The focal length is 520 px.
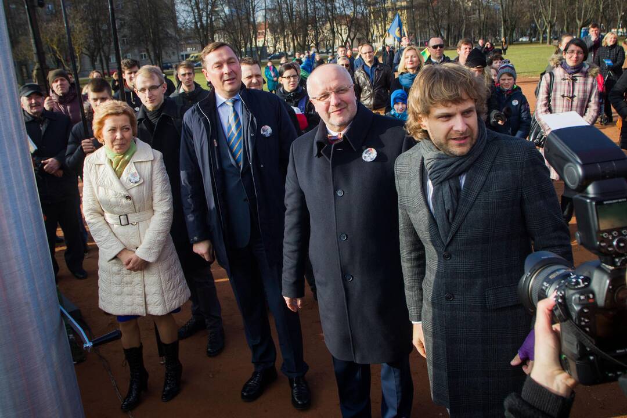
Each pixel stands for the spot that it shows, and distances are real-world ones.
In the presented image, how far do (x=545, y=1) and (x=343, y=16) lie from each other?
22.8 m

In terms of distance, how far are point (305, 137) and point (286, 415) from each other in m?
1.81

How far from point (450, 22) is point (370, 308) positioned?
2576 inches

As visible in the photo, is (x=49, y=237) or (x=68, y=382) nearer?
(x=68, y=382)

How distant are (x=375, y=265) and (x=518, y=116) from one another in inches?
165

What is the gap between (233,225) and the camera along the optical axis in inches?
134

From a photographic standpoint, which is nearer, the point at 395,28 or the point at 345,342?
the point at 345,342

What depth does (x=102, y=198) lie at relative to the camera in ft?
11.0

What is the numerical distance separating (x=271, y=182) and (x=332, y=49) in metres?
49.5

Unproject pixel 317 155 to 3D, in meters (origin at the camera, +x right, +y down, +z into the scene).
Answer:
(0.02, -0.28, 2.69)

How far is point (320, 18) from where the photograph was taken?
52375mm

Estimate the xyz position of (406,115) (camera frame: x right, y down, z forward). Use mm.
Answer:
(1053, -1059, 5883)

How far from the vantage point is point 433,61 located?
7.72m

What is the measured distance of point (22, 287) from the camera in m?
2.03

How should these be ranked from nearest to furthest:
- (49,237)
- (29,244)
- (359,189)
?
(29,244) → (359,189) → (49,237)

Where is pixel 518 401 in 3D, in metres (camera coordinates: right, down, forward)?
(0.51, 0.48, 1.29)

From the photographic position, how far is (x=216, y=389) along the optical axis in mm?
3672

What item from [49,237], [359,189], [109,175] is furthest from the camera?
[49,237]

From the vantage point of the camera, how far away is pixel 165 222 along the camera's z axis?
3445mm

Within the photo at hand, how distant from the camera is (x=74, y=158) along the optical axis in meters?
5.11

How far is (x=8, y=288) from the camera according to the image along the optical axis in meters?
1.98

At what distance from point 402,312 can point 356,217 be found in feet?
1.89

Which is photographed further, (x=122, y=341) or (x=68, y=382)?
(x=122, y=341)
